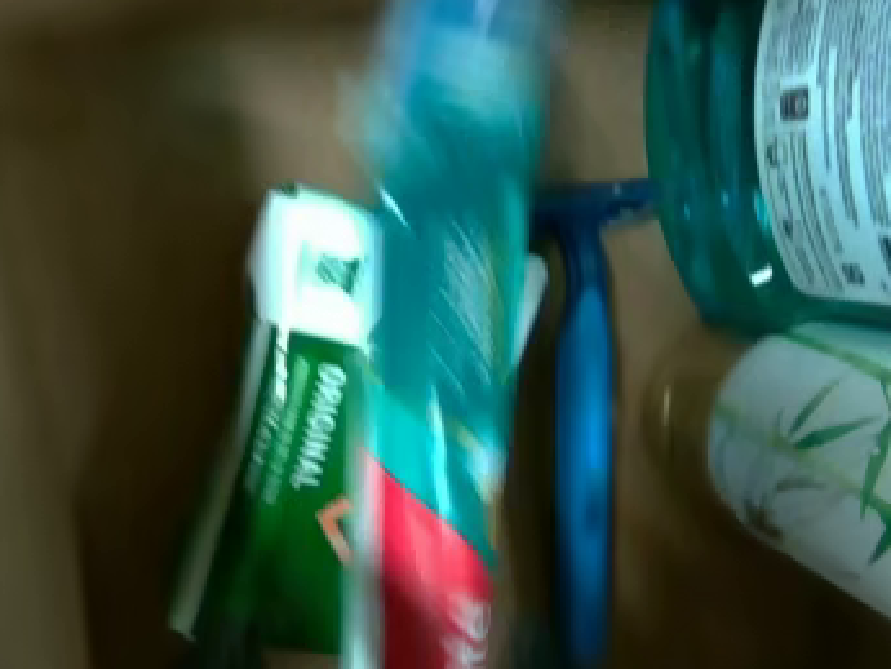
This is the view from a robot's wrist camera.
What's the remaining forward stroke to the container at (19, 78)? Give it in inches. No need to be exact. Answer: about 4 in
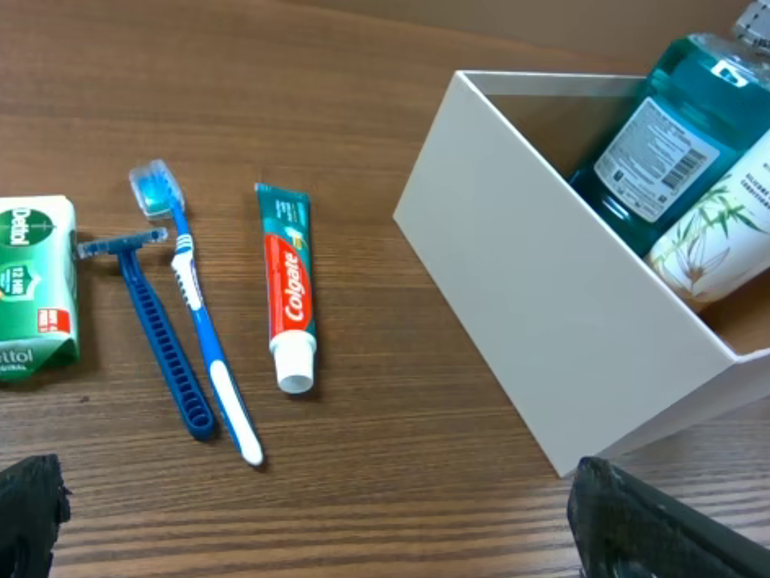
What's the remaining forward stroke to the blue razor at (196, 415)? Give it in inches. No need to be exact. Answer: about 4 in
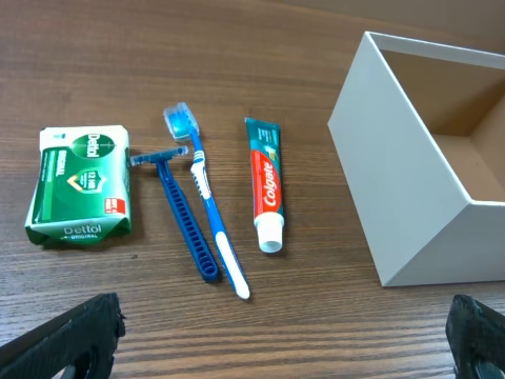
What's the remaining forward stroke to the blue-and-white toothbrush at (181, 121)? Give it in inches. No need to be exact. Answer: about 9 in
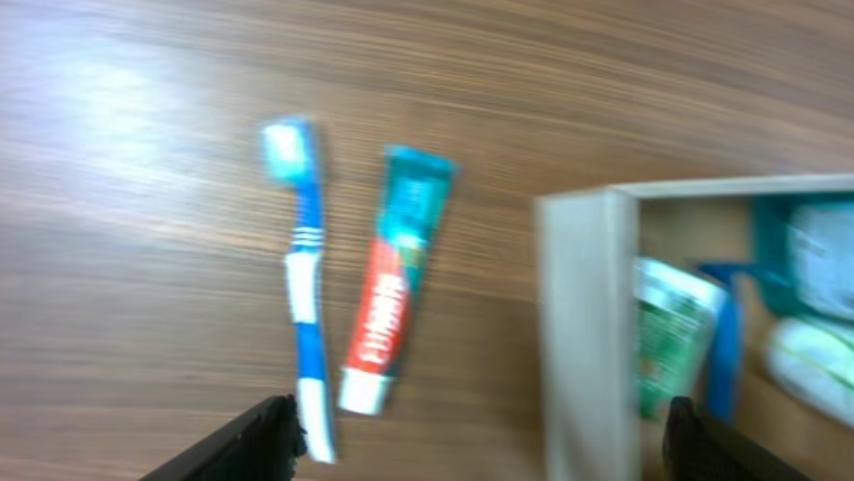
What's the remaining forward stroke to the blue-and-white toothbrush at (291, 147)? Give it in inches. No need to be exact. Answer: about 8 in
